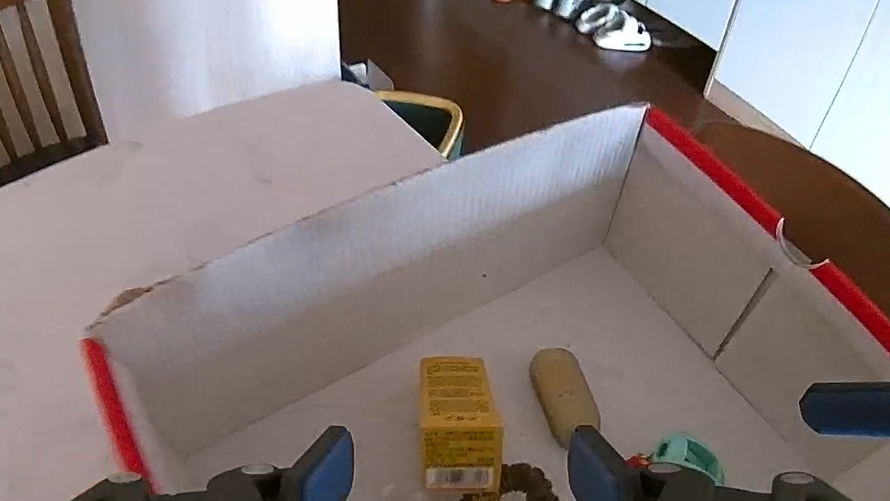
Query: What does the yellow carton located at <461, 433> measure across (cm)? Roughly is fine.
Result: 3
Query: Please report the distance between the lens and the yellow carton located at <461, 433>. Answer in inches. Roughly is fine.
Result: 9
